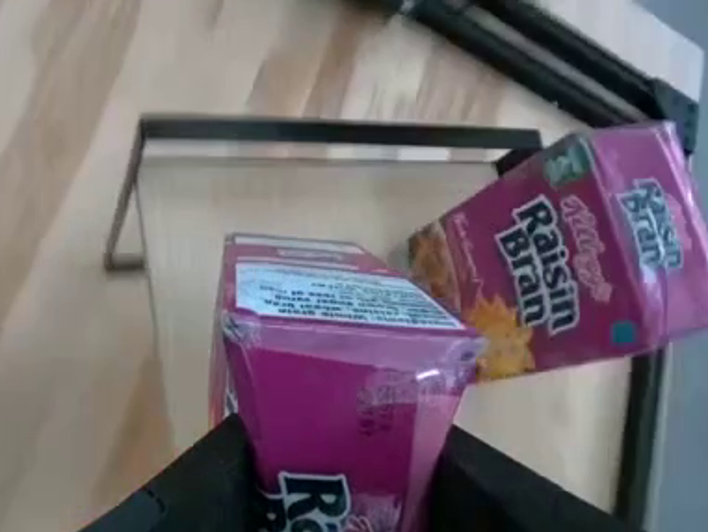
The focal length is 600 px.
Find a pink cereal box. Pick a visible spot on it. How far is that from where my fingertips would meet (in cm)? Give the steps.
Where the fingertips would meet: pixel (328, 440), depth ≈ 10.9 cm
Pink cereal box: pixel (571, 263), depth ≈ 19.7 cm
Forward = object depth - fingertip depth = 19.7 - 10.9 = 8.8 cm
Right of the fingertips ≈ 8.9 cm
Down from the fingertips ≈ -4.3 cm
Total distance = √(forward² + right² + down²) = √(8.8² + 8.9² + (-4.3)²) = 13.2 cm
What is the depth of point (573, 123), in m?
0.56
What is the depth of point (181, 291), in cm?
24.4
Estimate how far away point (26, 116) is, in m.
0.40
